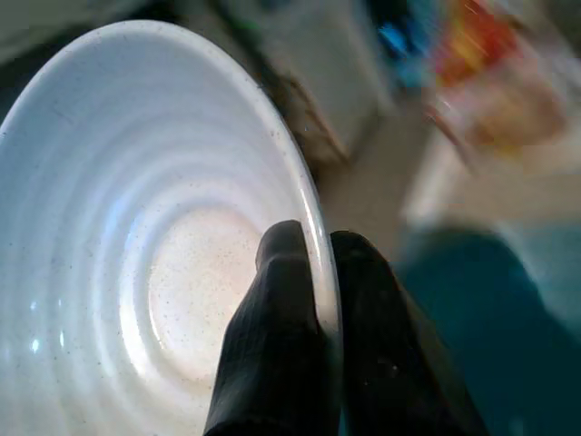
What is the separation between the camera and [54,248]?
15.2cm

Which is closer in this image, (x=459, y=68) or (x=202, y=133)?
(x=202, y=133)

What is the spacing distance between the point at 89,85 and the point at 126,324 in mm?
92

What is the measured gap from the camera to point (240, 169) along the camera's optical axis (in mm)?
121

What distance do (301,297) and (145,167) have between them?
10.3cm

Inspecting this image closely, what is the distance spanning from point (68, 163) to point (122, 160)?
0.069 ft

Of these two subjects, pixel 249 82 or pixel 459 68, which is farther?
pixel 459 68

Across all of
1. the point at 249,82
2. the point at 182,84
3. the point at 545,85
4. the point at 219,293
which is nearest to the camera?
the point at 249,82

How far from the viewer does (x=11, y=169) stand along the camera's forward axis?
13.4 cm

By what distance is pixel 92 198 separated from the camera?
5.89 inches

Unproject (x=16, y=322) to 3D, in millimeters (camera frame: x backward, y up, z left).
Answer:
(-147, -44, 110)

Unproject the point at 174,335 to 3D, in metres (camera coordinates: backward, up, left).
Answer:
(-0.139, -0.046, 0.044)

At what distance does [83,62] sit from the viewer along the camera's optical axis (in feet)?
0.362

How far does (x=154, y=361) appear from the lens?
14.2 centimetres

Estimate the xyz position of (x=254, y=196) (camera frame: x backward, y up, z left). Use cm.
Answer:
(-12.0, 0.6, 1.2)

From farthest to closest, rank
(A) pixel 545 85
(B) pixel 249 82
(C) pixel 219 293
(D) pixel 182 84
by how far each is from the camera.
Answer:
1. (A) pixel 545 85
2. (C) pixel 219 293
3. (D) pixel 182 84
4. (B) pixel 249 82

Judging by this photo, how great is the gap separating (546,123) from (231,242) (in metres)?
0.311

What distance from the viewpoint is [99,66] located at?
0.112 m

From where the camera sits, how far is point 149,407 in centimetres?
13.6

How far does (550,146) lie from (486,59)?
9.7 cm

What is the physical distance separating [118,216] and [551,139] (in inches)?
13.73

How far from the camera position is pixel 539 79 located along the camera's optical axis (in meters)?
0.299
